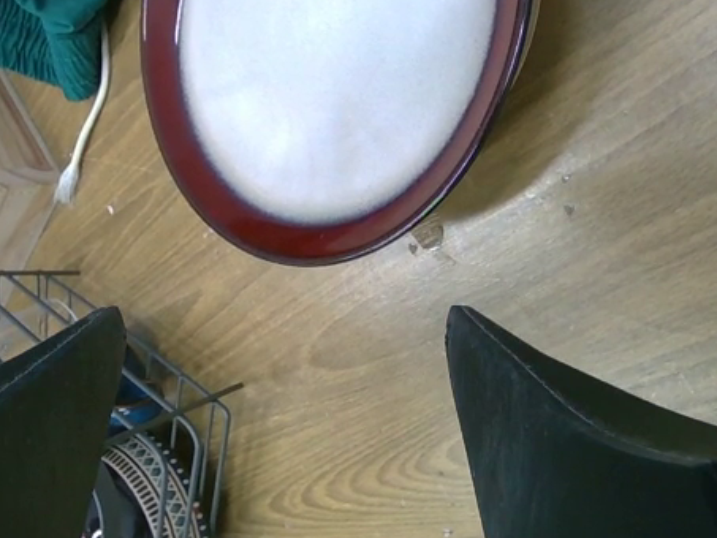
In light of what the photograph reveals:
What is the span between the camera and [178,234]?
0.38 metres

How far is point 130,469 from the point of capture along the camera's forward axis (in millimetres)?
364

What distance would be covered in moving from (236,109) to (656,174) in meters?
0.17

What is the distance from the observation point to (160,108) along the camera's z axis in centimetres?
30.2

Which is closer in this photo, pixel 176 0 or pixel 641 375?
pixel 641 375

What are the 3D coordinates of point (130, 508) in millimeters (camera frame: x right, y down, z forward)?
(-134, 140, 359)

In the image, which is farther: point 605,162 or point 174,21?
point 174,21

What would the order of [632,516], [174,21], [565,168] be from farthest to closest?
[174,21] > [565,168] > [632,516]

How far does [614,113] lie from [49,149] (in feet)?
1.27

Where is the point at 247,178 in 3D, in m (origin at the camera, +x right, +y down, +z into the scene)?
(-0.050, -0.041, 0.277)

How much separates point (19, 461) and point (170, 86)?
245mm

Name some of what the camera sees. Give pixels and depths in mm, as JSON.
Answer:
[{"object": "dark patterned bowl", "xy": [136, 505], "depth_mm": 357}, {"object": "red-rimmed cream plate", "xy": [342, 30], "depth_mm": 225}]

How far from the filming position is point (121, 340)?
5.68 inches

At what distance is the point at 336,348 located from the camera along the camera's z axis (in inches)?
12.71

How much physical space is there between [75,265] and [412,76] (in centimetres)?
34.2

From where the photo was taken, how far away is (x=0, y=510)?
0.285 feet

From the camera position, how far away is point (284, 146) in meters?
0.25

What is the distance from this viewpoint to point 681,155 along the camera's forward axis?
21.6cm
